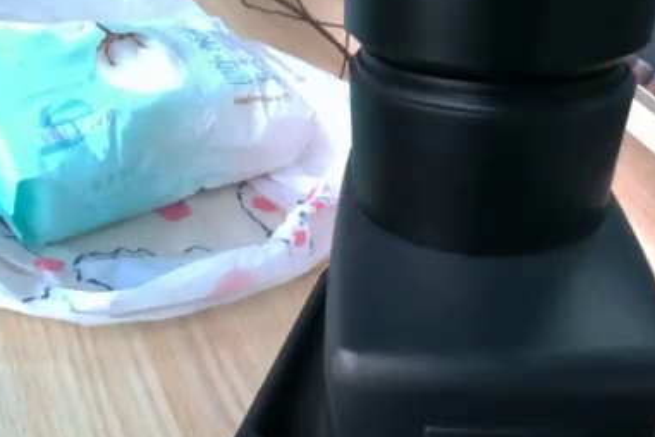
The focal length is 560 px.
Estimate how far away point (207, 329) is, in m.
0.293
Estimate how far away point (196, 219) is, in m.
0.344
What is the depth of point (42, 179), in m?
0.237
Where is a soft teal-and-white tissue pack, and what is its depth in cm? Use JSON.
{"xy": [90, 119], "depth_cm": 25.7}
